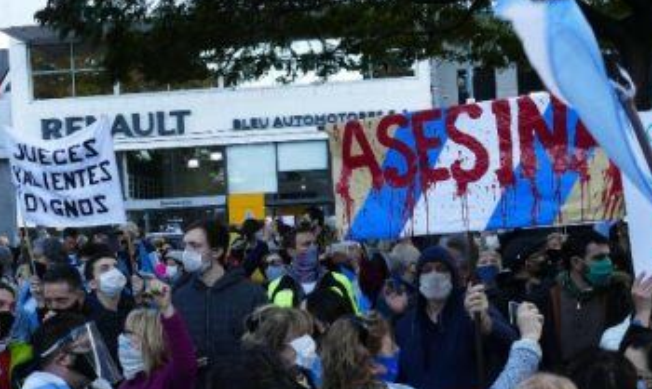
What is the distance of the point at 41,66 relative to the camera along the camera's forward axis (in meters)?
38.0

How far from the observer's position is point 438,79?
37.4m

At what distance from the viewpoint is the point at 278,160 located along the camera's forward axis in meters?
37.5

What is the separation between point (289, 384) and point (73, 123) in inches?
1350

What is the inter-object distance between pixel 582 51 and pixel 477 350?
3430 millimetres

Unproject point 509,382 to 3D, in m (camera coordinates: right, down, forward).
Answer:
(0.65, 0.67, 4.40)

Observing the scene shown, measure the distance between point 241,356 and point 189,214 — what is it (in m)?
34.4

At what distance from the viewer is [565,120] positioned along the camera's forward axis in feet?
25.4

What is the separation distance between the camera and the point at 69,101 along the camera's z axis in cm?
3743

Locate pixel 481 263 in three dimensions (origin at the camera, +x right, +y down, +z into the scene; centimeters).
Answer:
(144, 64, 1147)

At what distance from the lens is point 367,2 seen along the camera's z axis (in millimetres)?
13653

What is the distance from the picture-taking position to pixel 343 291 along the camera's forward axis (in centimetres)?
859

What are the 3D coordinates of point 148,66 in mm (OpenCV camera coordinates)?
(-1820, -1313, 12550)

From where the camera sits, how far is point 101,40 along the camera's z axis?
39.6 ft

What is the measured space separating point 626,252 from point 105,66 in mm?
5545

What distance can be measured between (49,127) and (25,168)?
27.5 meters

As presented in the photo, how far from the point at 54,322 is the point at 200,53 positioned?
8.28 m

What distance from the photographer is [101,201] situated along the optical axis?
9970 millimetres
